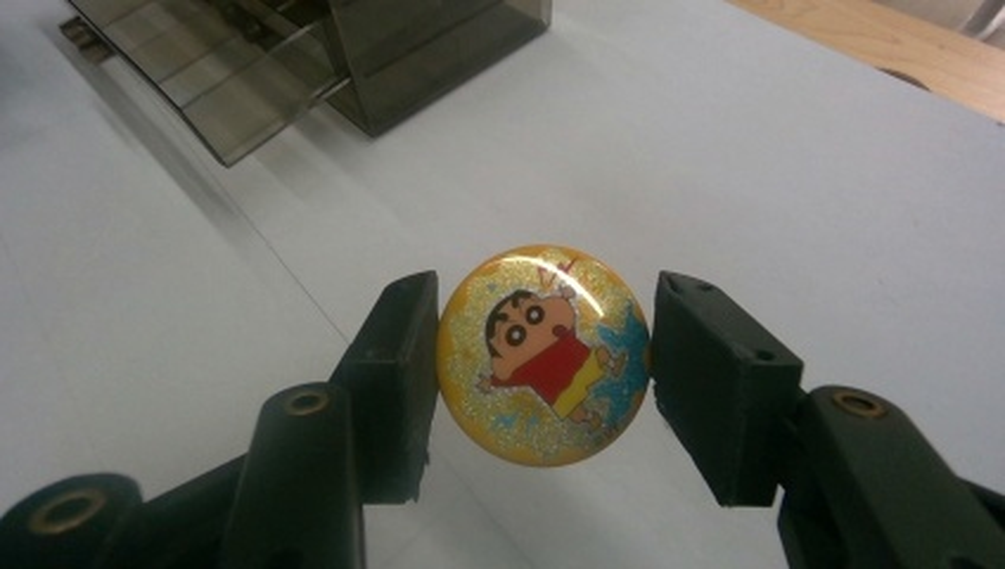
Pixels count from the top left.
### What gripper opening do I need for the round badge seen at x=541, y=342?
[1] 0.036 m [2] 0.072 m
1

